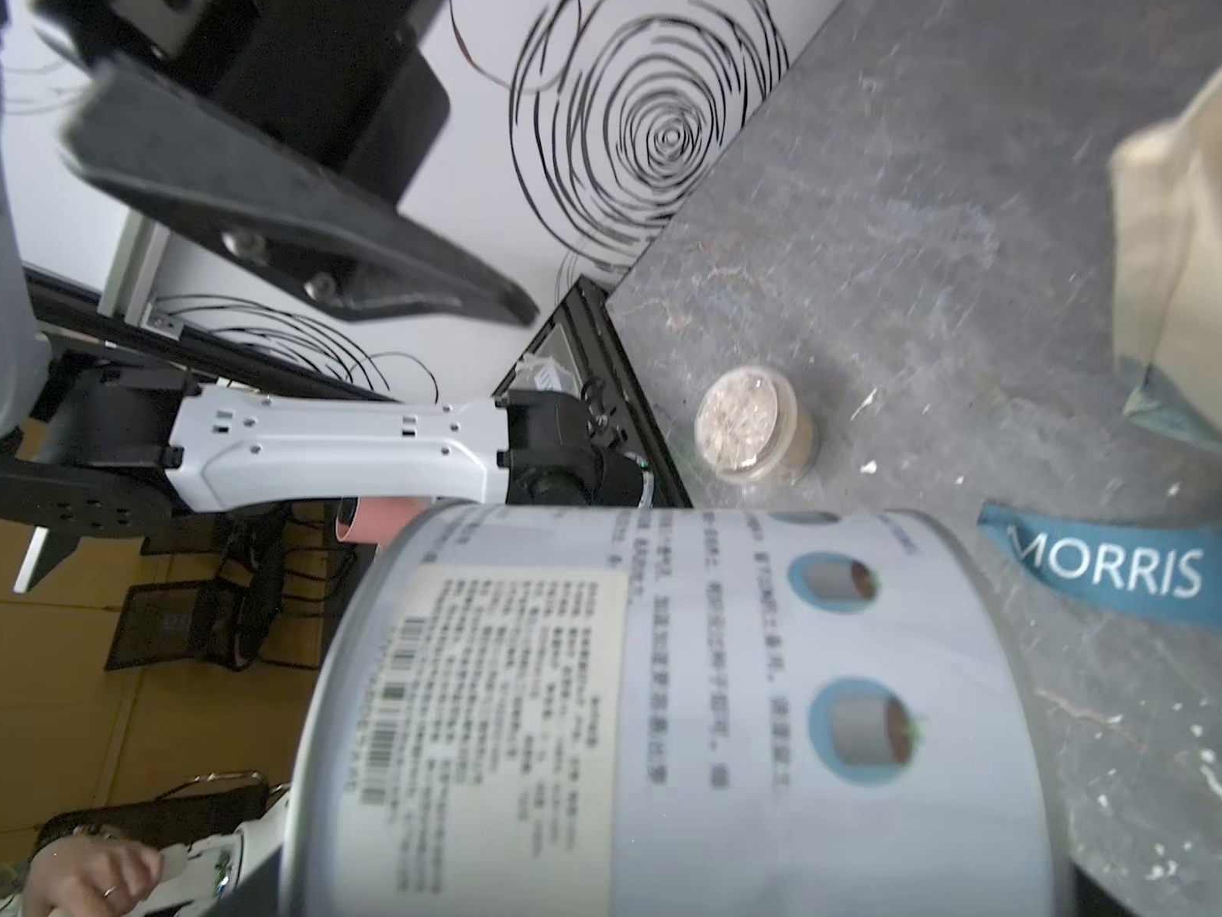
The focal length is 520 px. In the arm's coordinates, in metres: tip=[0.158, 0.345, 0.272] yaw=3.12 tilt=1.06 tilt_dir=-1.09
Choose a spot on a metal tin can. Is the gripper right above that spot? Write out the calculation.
Metal tin can: at (660, 716)
Where the gripper would land: (666, 751)
Offset right in the image ≈ 0.027 m
Offset up in the image ≈ 0.006 m
Image right, in the arm's axes = (cos(yaw), sin(yaw)) = (cos(3.12), sin(3.12)) = (-1.000, 0.022)
Image up, in the arm's axes = (-sin(yaw), cos(yaw)) = (-0.022, -1.000)
Move = offset right × image right + offset up × image up = 0.027 × (-1.000, 0.022) + 0.006 × (-0.022, -1.000) = (-0.027, -0.005) m
Goal = tip + move = (0.158, 0.345) + (-0.027, -0.005) = (0.131, 0.340) m
Distance to move = √((-0.027)² + (-0.005)²) = 0.027 m
Lined up (within 0.02 m)? 0.027 ≥ 0.02, so no
